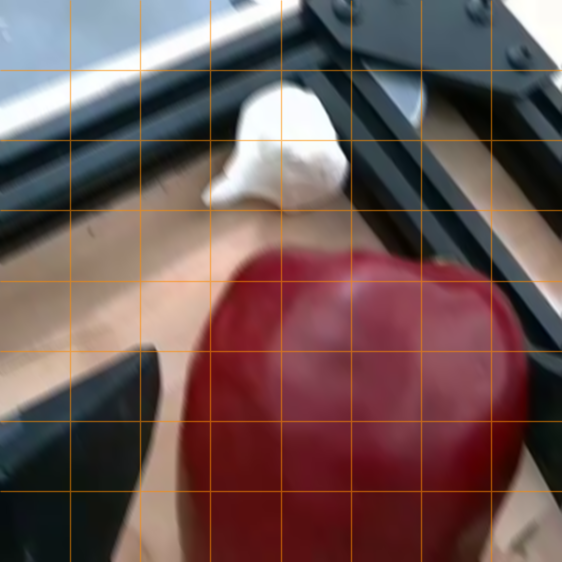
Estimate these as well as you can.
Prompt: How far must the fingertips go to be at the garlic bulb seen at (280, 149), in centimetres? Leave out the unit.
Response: 6.2

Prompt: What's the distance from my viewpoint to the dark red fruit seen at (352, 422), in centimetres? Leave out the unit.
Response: 8.3

